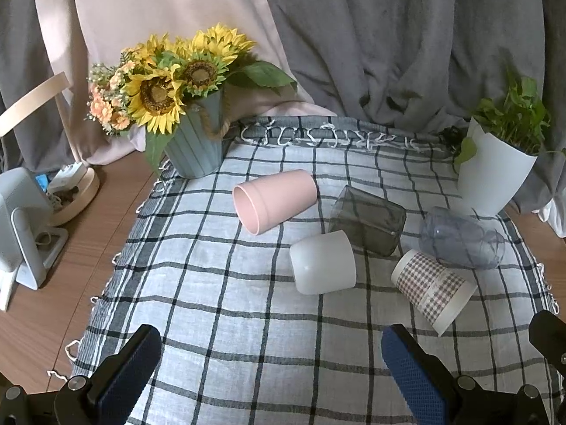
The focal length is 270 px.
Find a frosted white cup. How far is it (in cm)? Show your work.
Location: (323, 263)
Opposite edges: (292, 269), (354, 257)
Span in the image = √((354 - 292)² + (269 - 257)²) = 63 px
True span ≈ 6.7 cm
Distance from the camera = focal length · true span / span in the image = 270 · 6.7 / 63 = 28.7 cm
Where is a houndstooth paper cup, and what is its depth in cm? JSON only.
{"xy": [434, 290], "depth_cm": 24.5}
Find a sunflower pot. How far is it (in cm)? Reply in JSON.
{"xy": [196, 146], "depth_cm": 42.1}
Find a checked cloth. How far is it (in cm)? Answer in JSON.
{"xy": [253, 347], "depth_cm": 28.2}
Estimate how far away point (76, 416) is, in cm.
4.8
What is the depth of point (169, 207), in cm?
43.8
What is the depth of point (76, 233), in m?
0.43
